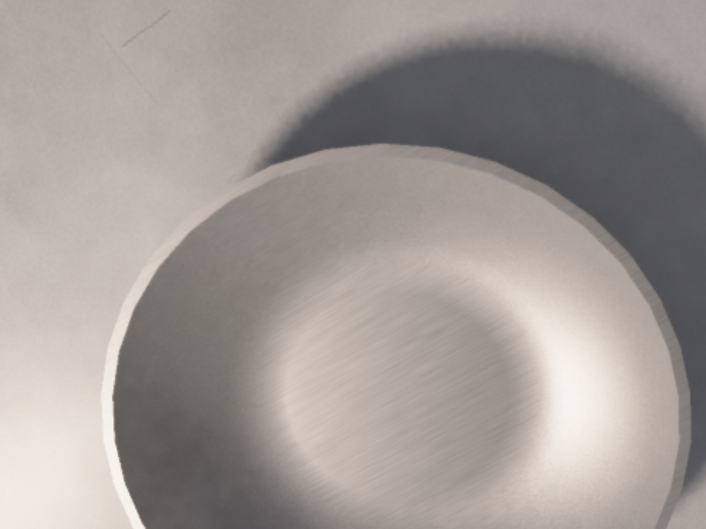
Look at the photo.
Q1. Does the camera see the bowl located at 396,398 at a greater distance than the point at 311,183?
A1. Yes

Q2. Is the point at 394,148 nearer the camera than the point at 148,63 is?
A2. Yes

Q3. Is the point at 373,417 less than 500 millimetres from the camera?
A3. Yes

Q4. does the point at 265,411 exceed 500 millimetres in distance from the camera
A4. No

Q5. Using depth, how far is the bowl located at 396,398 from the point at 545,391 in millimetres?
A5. 45 millimetres

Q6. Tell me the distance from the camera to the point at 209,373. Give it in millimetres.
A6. 222 millimetres

